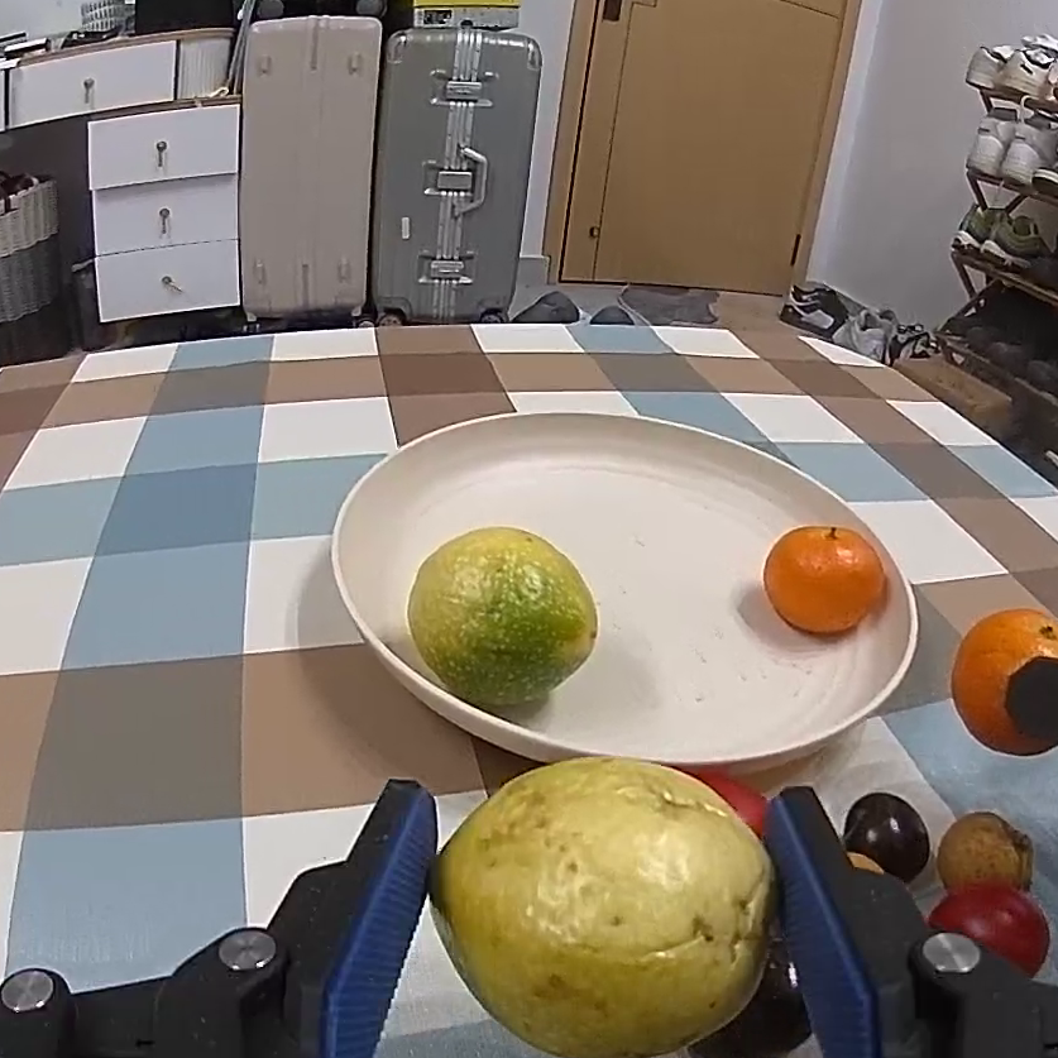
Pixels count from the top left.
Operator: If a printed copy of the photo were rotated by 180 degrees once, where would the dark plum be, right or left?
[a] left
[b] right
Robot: a
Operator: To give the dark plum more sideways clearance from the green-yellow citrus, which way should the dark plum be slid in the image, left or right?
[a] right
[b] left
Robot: a
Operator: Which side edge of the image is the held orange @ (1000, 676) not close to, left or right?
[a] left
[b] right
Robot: a
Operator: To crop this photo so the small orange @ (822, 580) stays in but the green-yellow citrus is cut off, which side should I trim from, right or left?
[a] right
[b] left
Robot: b
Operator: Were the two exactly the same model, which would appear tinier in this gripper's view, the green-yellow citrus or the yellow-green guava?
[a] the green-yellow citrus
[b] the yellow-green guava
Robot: a
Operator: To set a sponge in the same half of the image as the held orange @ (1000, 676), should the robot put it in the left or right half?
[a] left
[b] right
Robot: b
